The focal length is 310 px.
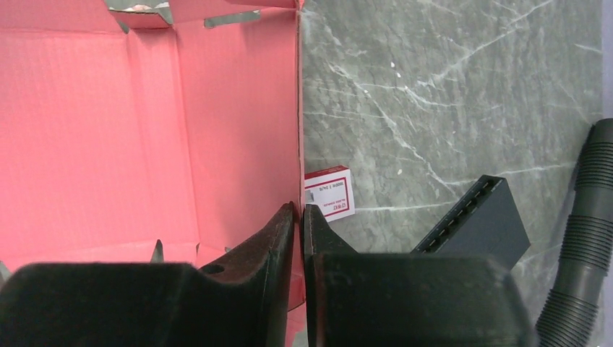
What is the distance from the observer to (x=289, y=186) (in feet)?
0.486

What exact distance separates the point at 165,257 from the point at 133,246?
0.066 feet

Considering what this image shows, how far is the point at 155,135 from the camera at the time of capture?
0.183 meters

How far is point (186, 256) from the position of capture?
200mm

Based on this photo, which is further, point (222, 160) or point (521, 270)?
point (521, 270)

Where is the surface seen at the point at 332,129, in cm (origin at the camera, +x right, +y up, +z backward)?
(1.6, 3.4, -24.9)

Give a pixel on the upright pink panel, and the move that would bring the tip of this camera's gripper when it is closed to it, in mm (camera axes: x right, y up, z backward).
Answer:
(144,130), offset (-91, 43, -31)

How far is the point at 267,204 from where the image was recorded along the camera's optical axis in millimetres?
158

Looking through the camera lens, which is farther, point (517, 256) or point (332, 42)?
point (517, 256)

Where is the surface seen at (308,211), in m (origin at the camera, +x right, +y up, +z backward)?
(-0.002, -0.016, -0.130)

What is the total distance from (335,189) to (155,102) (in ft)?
0.440

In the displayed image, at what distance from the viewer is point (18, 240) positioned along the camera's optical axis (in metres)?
0.168

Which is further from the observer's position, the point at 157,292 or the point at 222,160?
the point at 222,160

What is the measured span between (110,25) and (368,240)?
0.238 meters

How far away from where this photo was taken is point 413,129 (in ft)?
0.934

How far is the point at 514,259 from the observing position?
0.338 metres

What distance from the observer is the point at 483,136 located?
32.8 centimetres

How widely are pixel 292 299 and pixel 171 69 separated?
0.139 m
